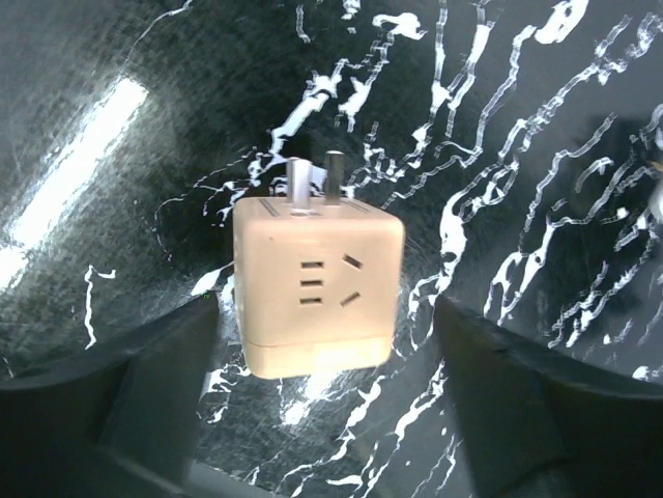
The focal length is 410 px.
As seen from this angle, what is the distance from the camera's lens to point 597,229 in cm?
24.6

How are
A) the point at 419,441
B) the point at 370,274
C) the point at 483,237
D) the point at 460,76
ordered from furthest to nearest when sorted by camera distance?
the point at 419,441
the point at 483,237
the point at 460,76
the point at 370,274

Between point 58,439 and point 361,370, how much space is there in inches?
6.85

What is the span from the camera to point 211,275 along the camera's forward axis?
18.2 centimetres

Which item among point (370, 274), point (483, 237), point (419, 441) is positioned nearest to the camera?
point (370, 274)

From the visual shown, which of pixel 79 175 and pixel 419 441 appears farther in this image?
pixel 419 441

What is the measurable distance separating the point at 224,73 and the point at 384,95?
0.071 m

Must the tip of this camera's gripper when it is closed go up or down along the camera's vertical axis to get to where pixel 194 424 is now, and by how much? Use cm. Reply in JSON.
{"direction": "down", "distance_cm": 3.2}

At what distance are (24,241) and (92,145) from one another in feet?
0.151

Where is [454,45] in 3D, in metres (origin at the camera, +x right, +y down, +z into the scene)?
(0.056, -0.096, 0.186)

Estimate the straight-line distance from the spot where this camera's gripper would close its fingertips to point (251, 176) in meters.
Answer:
0.067

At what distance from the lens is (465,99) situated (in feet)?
0.641

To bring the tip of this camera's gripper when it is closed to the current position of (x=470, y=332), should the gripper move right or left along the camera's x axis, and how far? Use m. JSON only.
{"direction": "right", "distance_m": 0.041}

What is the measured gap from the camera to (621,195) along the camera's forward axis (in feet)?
0.801

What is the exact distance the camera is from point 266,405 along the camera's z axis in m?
0.209

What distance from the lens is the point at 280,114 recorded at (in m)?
0.172

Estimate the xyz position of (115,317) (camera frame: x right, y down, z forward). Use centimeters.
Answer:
(-9.4, 2.8, 17.4)

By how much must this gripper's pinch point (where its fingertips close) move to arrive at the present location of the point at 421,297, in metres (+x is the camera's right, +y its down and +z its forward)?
(0.050, 0.005, 0.071)

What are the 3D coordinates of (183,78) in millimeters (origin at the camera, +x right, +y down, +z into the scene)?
(-58, -68, 157)

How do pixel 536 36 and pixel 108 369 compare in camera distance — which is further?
pixel 536 36

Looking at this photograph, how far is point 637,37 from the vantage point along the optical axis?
0.708 ft

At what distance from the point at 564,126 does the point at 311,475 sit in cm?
24.1

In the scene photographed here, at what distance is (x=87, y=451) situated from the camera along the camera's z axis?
0.069m

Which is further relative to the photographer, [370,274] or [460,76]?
[460,76]

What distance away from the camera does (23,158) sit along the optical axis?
148 millimetres

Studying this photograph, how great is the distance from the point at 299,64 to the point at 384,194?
7.0 cm

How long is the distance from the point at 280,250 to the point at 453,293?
13.0cm
